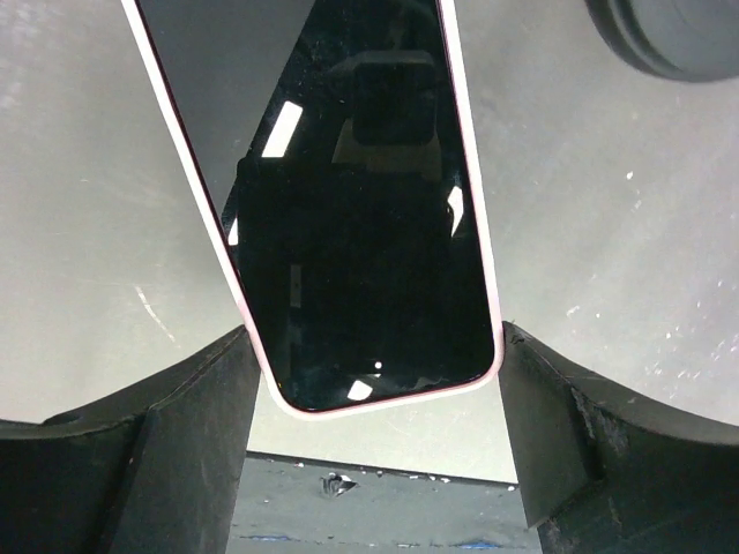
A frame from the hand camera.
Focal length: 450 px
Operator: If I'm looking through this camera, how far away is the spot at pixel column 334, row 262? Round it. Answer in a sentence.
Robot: The distance from the camera to the spot at pixel column 334, row 262 is 0.12 m.
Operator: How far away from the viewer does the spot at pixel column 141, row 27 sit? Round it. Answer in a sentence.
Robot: The distance from the camera to the spot at pixel column 141, row 27 comes out to 0.10 m.
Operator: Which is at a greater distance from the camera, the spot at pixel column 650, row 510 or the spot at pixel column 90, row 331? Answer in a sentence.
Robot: Of the spot at pixel column 650, row 510 and the spot at pixel column 90, row 331, the one farther from the camera is the spot at pixel column 90, row 331.
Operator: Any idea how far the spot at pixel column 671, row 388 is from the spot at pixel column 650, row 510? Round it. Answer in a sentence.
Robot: The actual distance between the spot at pixel column 671, row 388 and the spot at pixel column 650, row 510 is close to 0.26 m.
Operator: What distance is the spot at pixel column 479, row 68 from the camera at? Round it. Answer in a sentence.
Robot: From the lens, the spot at pixel column 479, row 68 is about 0.14 m away.
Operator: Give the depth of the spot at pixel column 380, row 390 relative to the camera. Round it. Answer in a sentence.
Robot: The image puts the spot at pixel column 380, row 390 at a depth of 0.14 m.
